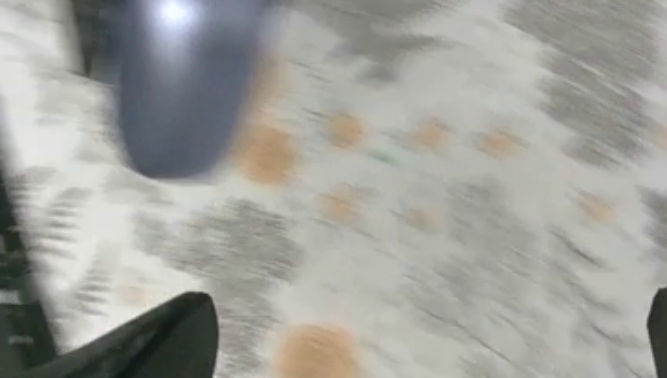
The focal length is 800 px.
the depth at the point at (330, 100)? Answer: Approximately 40 cm
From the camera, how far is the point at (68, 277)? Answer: Approximately 39 cm
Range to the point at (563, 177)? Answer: Approximately 40 cm
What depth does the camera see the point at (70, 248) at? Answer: Approximately 39 cm
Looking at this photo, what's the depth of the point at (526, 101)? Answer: Approximately 40 cm
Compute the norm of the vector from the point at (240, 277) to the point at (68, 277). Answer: Approximately 8 cm
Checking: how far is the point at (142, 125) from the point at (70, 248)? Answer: Approximately 24 cm
